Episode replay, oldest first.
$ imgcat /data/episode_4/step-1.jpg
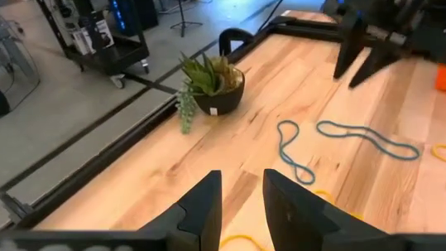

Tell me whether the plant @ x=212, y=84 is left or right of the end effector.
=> left
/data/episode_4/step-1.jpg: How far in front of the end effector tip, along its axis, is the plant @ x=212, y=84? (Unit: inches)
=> Approx. 13.6 inches.
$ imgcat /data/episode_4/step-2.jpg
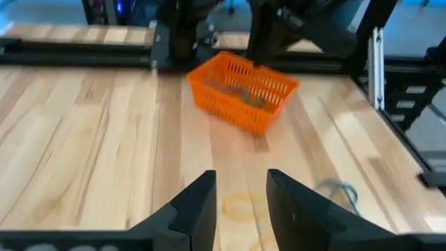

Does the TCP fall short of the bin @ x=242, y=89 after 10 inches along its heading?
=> yes
